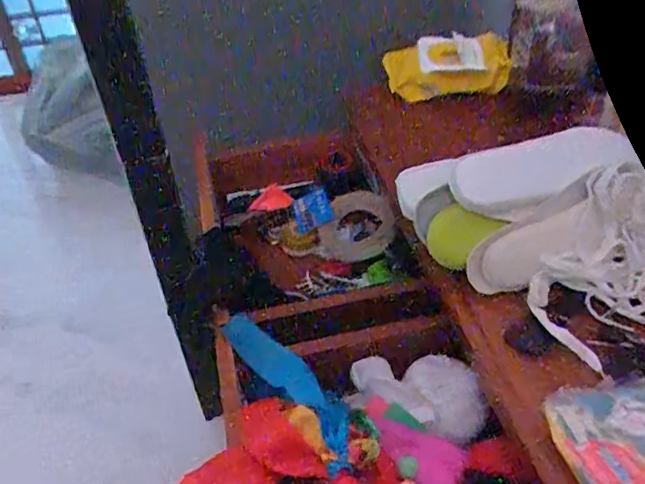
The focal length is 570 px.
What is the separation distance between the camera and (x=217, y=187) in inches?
20.05

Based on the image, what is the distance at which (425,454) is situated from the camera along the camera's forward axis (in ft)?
1.592

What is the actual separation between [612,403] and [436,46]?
0.562 m

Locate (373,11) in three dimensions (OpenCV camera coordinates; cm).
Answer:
(4.3, -19.5, 48.4)

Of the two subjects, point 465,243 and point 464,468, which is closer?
point 464,468

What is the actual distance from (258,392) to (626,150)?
419mm

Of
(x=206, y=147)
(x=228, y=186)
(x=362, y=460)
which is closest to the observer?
(x=206, y=147)

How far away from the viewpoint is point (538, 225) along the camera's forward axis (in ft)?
1.786

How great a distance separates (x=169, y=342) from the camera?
53.8 cm

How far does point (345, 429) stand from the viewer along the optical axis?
47.7 centimetres

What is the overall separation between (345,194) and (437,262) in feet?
0.995

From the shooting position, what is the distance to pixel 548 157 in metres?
0.554

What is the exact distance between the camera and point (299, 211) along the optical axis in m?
0.827

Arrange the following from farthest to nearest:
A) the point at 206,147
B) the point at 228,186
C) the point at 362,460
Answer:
the point at 228,186
the point at 362,460
the point at 206,147

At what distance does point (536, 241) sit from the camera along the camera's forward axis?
543mm

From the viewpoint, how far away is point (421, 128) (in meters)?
0.846

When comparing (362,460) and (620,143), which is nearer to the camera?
(362,460)

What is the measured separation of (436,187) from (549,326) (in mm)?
168

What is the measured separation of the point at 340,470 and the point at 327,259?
0.359 metres

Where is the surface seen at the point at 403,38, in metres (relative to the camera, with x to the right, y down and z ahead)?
(0.116, -0.291, 0.817)

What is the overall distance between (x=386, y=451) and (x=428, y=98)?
53.5 cm

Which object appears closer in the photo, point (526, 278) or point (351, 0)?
point (351, 0)

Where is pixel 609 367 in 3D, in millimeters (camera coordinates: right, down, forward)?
(245, 107, 487)
